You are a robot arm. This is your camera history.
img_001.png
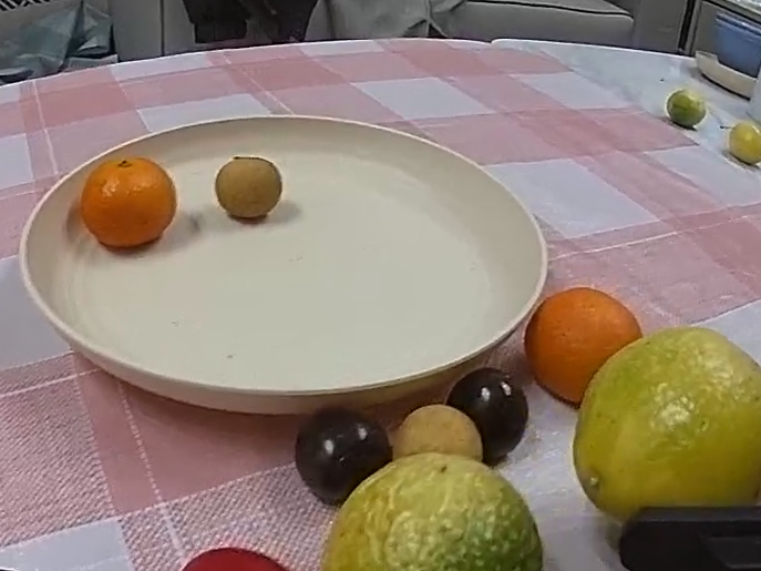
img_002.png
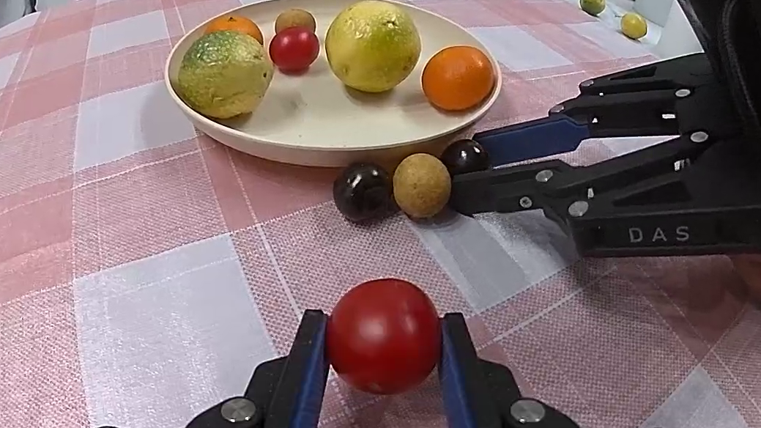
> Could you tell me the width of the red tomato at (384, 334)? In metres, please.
0.029 m
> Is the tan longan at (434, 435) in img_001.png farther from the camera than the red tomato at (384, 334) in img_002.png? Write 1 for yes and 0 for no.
1
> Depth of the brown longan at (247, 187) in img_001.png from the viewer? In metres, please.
0.275 m
